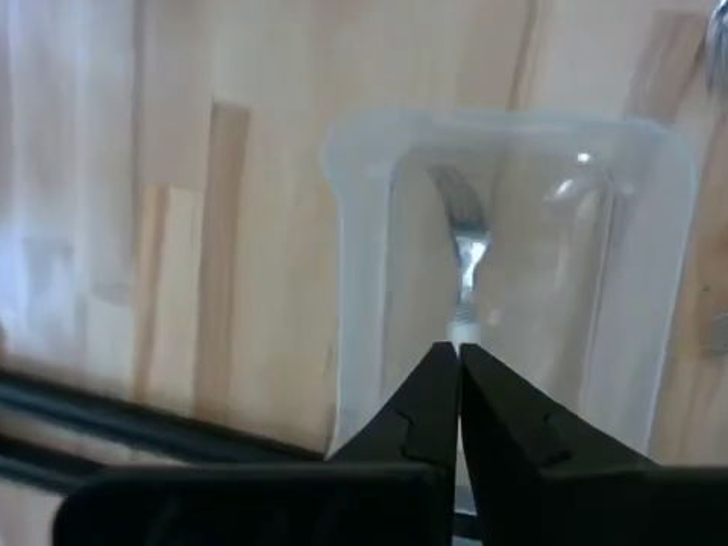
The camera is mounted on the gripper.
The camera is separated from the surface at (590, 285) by 254mm.
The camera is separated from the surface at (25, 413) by 347mm.
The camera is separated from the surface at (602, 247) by 249mm.
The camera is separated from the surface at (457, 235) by 267mm.
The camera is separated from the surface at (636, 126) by 232mm.
